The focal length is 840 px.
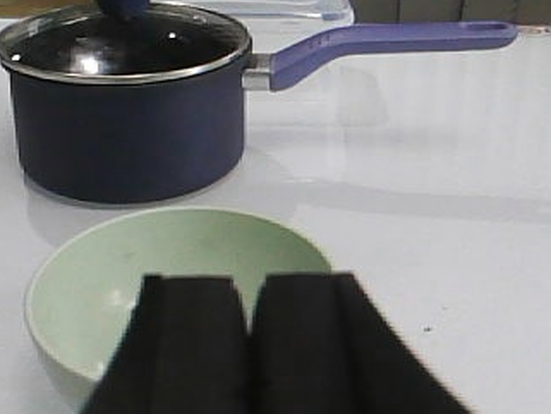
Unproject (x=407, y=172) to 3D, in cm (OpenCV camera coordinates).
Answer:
(9.3, -2.5, 60.5)

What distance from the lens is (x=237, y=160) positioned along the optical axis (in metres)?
0.602

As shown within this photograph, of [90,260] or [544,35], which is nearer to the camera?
[90,260]

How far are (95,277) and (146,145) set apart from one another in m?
0.131

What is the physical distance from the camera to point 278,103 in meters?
0.711

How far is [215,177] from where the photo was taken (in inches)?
22.67

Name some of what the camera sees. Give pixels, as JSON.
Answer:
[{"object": "green bowl", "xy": [129, 294]}]

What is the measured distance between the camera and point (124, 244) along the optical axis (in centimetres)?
42.8

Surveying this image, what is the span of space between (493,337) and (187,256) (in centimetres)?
16.0

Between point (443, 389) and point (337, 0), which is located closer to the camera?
point (443, 389)

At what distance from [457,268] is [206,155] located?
0.574 ft

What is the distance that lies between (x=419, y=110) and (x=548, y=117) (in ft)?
0.336

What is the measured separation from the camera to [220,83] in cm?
53.9

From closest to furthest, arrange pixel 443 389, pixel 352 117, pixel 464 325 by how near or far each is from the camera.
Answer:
1. pixel 443 389
2. pixel 464 325
3. pixel 352 117

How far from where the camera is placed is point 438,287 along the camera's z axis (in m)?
0.483

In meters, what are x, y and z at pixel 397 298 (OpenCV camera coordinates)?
(0.066, 0.049, 0.472)

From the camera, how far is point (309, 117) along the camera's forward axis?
2.253ft

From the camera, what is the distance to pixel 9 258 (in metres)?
0.492
